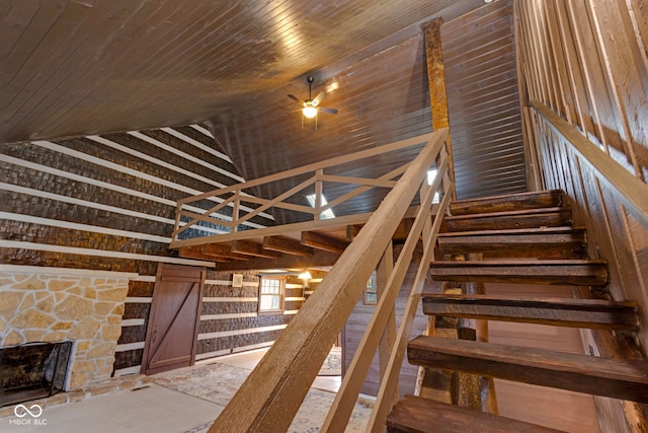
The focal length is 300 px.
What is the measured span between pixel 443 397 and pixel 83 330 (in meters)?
5.16

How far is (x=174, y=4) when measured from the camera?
90.2 inches

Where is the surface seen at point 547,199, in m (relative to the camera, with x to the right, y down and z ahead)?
(1.77, -0.14, 2.41)

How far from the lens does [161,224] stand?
5559mm

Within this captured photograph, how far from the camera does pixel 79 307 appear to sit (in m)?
4.38

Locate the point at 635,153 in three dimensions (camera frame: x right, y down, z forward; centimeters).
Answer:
(113, -23, 110)

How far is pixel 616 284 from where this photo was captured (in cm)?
142

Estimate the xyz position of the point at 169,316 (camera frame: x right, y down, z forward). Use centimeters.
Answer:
(-283, 183, 555)

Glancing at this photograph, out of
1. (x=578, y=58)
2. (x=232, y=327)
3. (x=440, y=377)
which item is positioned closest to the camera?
(x=440, y=377)

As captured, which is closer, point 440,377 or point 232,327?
point 440,377

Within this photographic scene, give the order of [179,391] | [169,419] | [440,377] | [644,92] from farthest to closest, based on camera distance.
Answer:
[179,391], [169,419], [440,377], [644,92]

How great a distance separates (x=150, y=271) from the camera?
5320 millimetres

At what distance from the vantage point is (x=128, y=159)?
521 cm

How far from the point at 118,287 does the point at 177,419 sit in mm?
2268

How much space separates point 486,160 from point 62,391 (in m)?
7.40

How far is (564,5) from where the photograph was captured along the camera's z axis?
6.03 feet

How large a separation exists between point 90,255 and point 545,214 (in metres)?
5.75

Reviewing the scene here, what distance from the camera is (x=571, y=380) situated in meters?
1.03

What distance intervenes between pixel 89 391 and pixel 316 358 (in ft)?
17.4

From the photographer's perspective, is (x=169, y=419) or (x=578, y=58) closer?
(x=578, y=58)

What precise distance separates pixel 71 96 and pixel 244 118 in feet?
11.3

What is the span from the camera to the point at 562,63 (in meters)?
2.00

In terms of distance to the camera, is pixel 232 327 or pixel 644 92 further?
pixel 232 327
